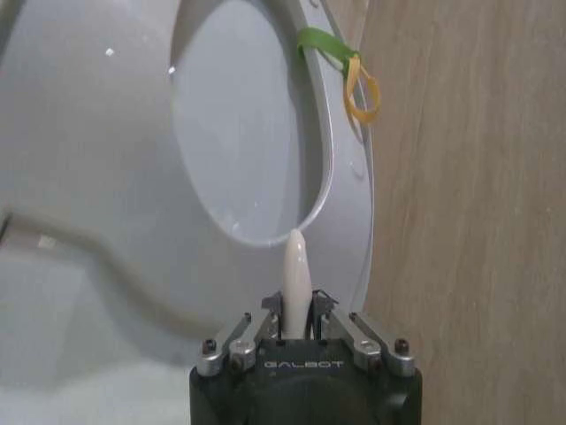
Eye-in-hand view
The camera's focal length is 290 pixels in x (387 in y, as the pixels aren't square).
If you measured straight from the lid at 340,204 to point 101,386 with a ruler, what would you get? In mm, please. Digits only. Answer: 281
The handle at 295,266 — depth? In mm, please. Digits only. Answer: 194
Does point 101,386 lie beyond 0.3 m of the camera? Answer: No
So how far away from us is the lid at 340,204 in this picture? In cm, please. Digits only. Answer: 36.4
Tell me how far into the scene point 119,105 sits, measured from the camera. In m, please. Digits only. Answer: 0.211
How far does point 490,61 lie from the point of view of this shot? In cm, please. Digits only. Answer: 65.5
